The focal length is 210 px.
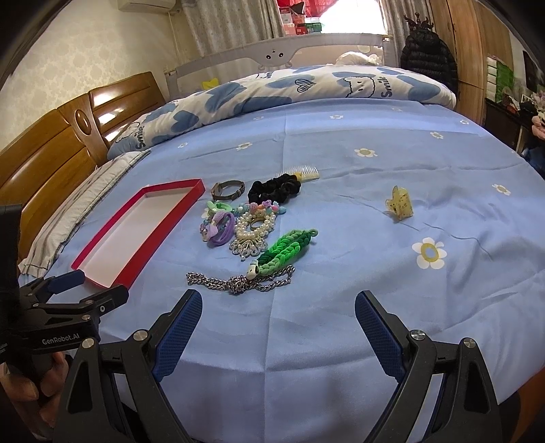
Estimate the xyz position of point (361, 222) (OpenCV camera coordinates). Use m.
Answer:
(0.109, -0.013, 0.257)

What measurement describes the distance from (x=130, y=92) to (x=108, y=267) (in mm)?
1610

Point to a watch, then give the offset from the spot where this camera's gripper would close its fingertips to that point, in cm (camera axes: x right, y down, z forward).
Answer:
(227, 189), offset (-9.8, -12.1, 26.9)

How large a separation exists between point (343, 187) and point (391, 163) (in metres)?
0.141

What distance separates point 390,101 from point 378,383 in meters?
1.042

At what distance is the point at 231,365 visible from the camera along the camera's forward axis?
0.503ft

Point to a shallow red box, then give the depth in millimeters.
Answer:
[193,196], 389 millimeters

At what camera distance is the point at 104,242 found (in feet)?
1.181

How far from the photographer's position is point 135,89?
3.577 ft

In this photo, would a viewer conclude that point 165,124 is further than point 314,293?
Yes

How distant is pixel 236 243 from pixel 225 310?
9.6cm

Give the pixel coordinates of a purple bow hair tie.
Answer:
(221, 230)

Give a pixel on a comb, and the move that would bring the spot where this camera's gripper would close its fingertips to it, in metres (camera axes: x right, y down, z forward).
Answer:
(302, 172), offset (0.048, -0.150, 0.254)

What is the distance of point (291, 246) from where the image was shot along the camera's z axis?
0.227 m

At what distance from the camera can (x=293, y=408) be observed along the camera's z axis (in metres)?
0.117

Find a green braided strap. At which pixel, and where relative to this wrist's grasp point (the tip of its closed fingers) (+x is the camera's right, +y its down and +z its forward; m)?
(286,250), offset (0.009, -0.017, 0.096)

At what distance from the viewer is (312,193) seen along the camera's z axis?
1.089 feet

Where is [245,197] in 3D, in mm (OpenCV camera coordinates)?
(-55, -62, 363)

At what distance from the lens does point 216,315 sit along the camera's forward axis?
19.9 centimetres

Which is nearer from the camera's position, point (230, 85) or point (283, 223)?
point (283, 223)

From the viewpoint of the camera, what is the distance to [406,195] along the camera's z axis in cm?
23.4

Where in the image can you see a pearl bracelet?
[253,226]

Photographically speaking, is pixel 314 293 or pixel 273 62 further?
pixel 273 62
